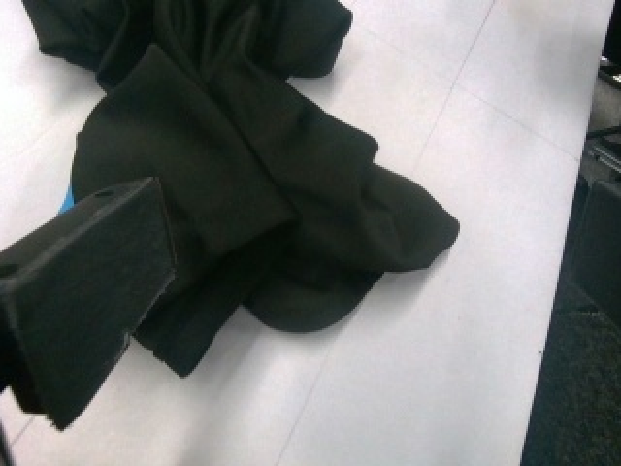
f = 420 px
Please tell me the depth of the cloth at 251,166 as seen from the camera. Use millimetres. 153
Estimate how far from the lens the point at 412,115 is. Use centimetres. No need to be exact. 27
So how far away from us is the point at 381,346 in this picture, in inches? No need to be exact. 8
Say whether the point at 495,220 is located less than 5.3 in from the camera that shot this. No
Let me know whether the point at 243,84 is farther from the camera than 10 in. No
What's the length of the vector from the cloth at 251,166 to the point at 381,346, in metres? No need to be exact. 0.11
